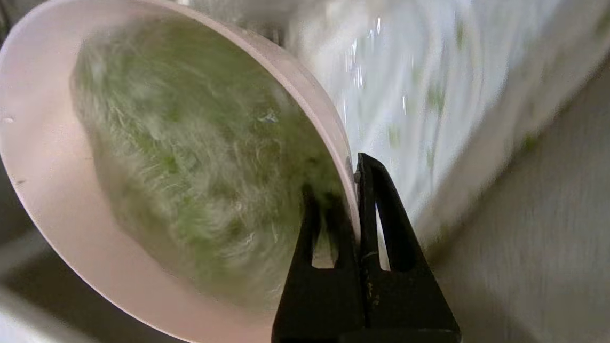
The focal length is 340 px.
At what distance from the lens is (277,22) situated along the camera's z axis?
1.194 feet

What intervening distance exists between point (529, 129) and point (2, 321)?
542 mm

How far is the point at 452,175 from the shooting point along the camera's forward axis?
36.3 cm

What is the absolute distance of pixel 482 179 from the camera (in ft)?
1.163

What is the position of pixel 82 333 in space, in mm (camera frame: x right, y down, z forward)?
(-207, 151, 324)

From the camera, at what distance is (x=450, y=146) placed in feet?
1.162

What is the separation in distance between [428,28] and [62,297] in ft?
1.420

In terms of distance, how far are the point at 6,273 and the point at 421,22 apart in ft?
1.493

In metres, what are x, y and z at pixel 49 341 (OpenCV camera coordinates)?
(-0.241, 0.160, 0.330)

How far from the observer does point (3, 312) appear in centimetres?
33.7

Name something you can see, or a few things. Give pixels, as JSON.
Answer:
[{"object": "pale pink bowl", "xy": [42, 200]}]

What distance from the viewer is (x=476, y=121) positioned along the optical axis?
33.9 cm

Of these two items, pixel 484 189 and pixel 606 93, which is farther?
pixel 484 189

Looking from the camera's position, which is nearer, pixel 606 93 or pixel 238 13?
pixel 606 93

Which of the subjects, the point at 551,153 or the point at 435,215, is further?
the point at 435,215

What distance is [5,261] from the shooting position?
330 mm

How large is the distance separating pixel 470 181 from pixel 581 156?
0.103 meters

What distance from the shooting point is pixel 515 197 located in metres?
0.325
